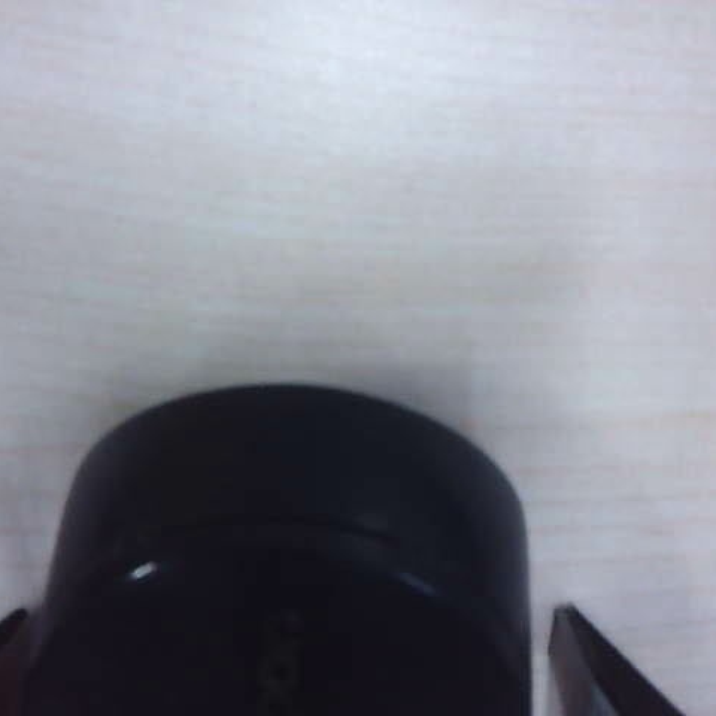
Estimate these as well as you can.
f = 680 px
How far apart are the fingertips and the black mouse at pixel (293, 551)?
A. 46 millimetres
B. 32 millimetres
B. 32 millimetres
